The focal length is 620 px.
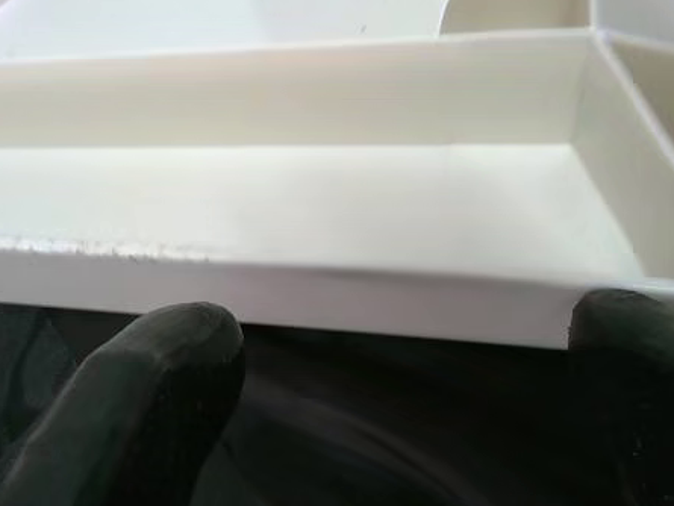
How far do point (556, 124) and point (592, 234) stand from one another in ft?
0.10

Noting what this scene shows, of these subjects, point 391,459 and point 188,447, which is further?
point 391,459

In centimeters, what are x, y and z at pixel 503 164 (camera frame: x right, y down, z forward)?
(3.7, -2.0, 13.7)

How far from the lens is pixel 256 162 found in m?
0.16

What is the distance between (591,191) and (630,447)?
0.09m

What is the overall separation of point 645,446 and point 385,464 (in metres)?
0.06

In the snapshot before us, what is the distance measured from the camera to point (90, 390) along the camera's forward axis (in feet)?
0.21

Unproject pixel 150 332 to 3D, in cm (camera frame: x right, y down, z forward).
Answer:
(-2.4, 1.0, 7.9)

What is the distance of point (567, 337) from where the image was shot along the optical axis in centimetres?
10.0

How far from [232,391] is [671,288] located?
0.07 metres

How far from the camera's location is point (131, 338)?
0.08 meters

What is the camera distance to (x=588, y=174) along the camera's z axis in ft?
0.46

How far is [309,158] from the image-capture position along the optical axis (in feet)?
0.51

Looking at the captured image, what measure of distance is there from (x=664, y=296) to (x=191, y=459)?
73 mm

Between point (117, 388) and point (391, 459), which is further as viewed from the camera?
point (391, 459)

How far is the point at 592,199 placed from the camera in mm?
154

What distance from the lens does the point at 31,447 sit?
59mm

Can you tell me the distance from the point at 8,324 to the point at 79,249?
0.06m

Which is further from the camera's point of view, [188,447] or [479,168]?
[479,168]

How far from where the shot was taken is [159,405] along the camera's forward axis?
0.07 m

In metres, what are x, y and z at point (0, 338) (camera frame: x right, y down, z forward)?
(-0.089, 0.023, 0.163)
